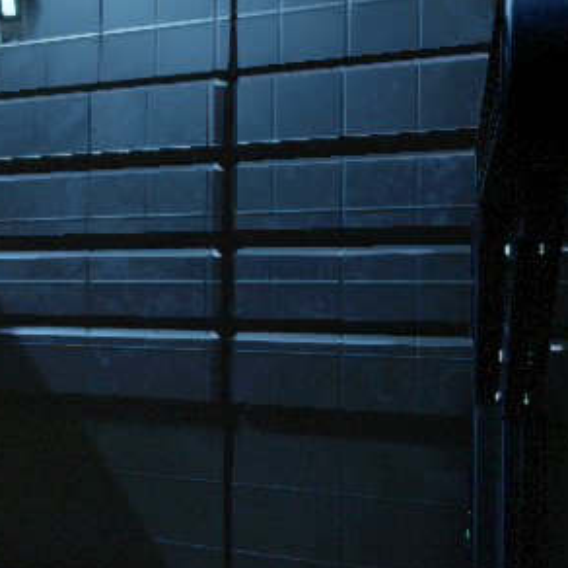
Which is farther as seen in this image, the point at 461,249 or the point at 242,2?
the point at 242,2

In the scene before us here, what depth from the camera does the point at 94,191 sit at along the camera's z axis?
23.8 ft

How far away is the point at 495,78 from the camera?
3588mm

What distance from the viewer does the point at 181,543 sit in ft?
23.2

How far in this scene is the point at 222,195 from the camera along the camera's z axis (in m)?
6.92

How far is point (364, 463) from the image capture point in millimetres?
6550

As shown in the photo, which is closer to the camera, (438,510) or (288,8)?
(438,510)

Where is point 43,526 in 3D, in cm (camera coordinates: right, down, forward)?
(-297, 299, 753)

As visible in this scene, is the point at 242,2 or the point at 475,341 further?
the point at 242,2

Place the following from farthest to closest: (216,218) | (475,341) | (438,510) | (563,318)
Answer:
1. (216,218)
2. (438,510)
3. (563,318)
4. (475,341)

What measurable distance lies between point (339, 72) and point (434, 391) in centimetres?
341

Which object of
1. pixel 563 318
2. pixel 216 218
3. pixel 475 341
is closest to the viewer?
pixel 475 341

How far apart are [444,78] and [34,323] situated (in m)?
5.52

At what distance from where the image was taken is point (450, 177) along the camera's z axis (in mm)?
6216

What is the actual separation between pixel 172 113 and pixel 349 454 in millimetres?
4227

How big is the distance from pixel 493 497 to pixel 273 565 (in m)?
2.55

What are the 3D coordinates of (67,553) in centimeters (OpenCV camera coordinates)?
(-265, 328, 744)

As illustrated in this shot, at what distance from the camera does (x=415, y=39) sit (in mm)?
6558

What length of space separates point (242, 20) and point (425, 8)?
6.58 feet

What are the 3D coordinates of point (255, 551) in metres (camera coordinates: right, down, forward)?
(-0.32, 2.97, 6.83)

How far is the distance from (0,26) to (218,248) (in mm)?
4155

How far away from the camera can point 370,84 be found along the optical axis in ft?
21.2

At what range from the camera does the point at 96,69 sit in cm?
753
